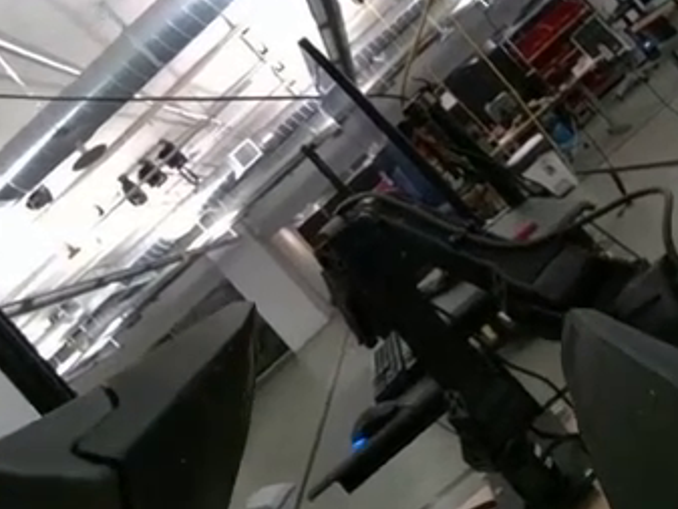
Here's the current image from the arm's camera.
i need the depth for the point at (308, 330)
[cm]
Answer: approximately 548.5 cm
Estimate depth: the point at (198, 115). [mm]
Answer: approximately 5200 mm
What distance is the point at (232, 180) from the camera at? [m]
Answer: approximately 5.289 m
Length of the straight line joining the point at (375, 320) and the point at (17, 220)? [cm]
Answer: approximately 389.7 cm
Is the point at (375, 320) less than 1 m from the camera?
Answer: yes
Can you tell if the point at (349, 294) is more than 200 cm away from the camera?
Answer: no
